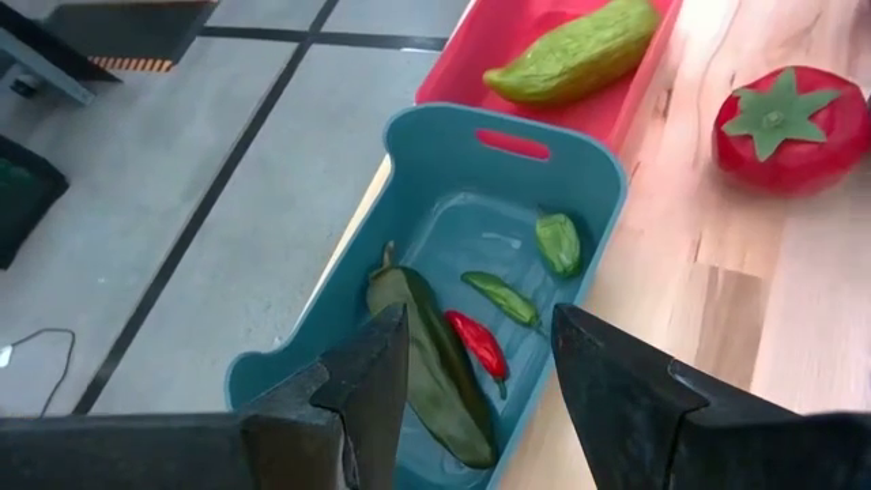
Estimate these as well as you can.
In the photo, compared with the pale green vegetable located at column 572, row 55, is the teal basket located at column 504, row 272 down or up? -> Down
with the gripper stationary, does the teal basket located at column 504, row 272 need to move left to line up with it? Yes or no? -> Yes
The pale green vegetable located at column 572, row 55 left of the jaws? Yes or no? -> No
